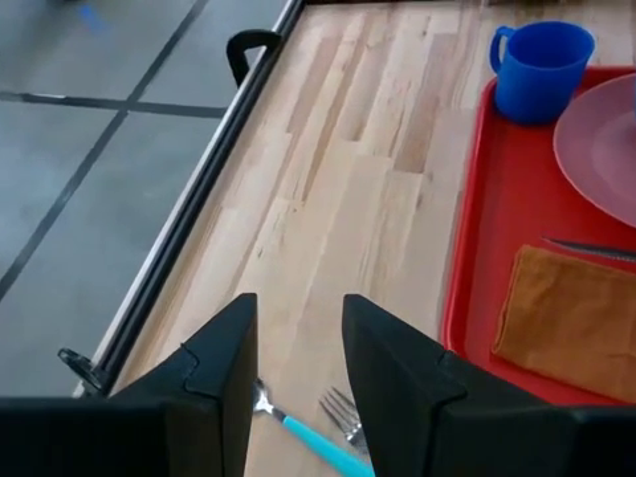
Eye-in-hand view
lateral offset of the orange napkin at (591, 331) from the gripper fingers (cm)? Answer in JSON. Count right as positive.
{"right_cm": 28.8}

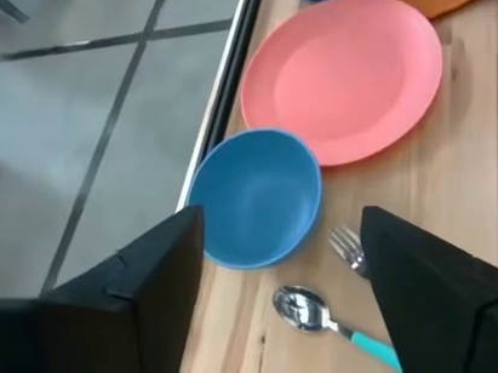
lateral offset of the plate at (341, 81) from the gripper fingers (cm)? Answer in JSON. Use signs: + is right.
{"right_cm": 9.8}

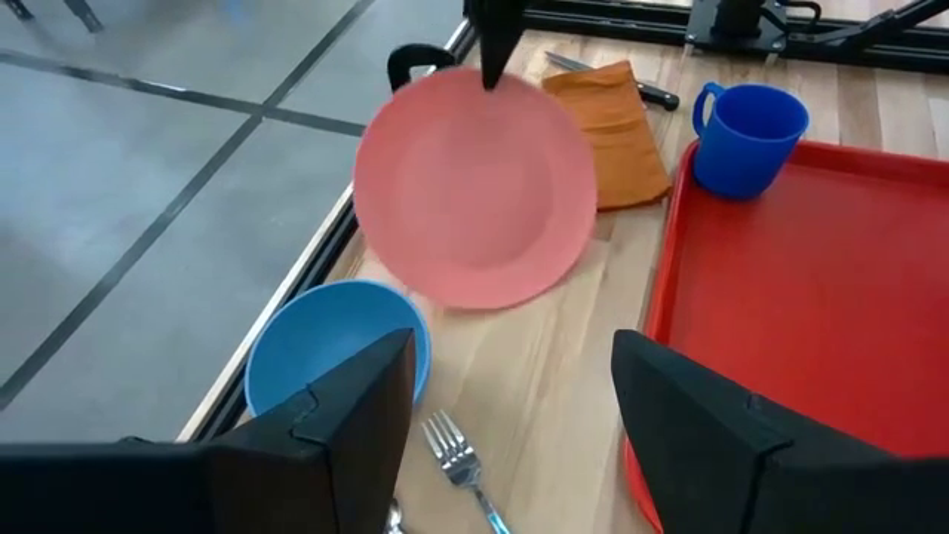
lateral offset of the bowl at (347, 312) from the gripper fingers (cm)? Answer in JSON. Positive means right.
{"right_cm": -13.0}

